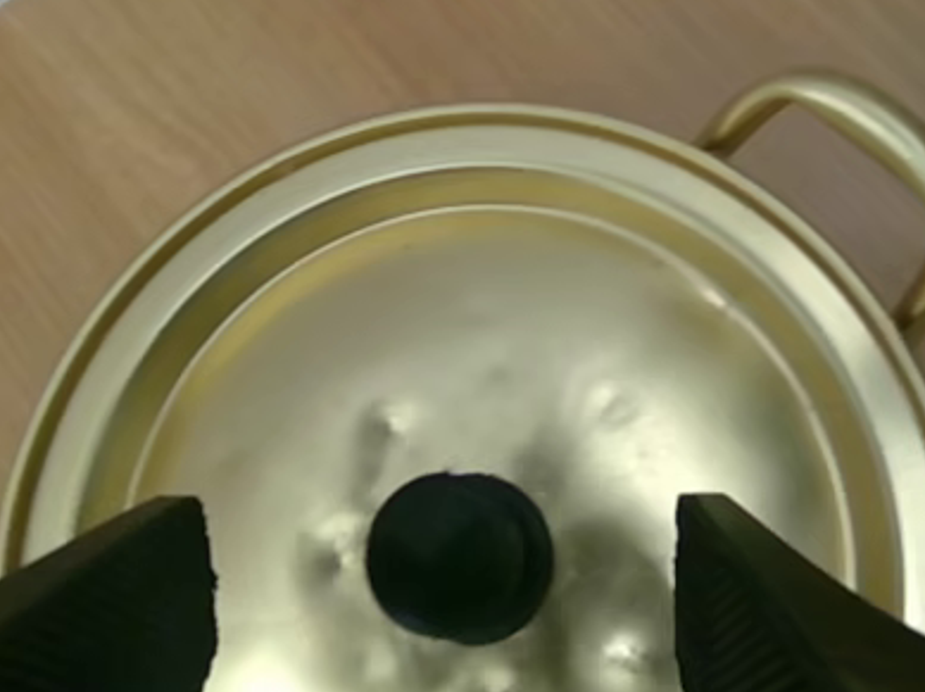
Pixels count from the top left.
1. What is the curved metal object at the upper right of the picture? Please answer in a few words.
A gold-coloured handle
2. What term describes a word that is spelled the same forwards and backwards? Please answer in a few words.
A palindrome
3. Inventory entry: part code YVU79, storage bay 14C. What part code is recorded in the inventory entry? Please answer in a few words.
YVU79
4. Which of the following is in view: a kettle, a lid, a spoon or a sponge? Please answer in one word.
Lid
5. Determine the physical width of the black knob seen at (457,555). Give it in m.
roughly 0.031 meters
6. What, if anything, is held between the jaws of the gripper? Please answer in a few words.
Nothing; the jaws are open
